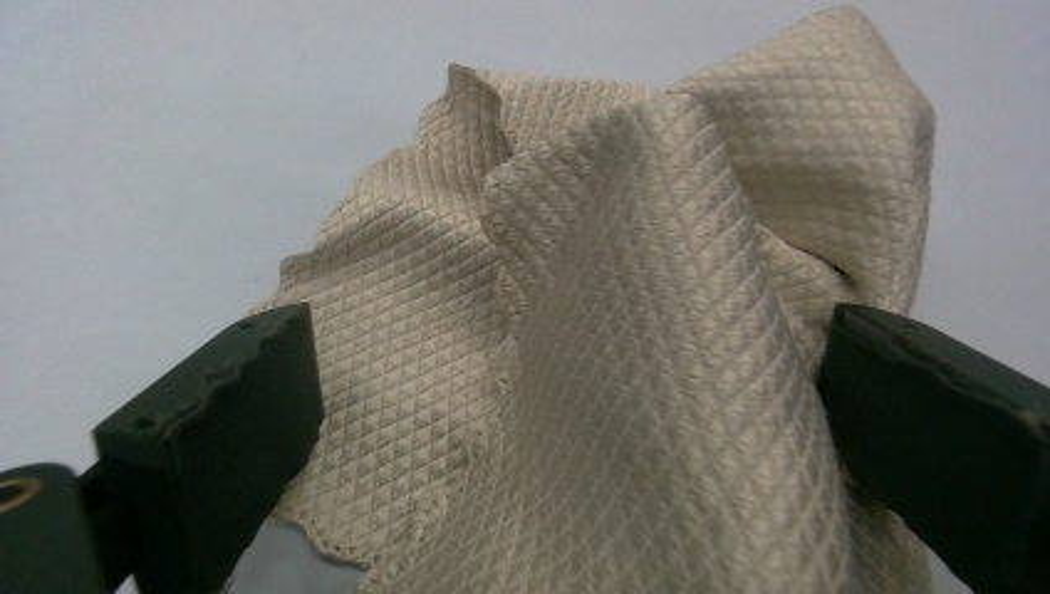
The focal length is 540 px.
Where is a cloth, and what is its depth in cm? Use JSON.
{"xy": [578, 271], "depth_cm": 8.1}
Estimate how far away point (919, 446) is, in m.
0.07
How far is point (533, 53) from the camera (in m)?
0.15
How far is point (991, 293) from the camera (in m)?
0.12
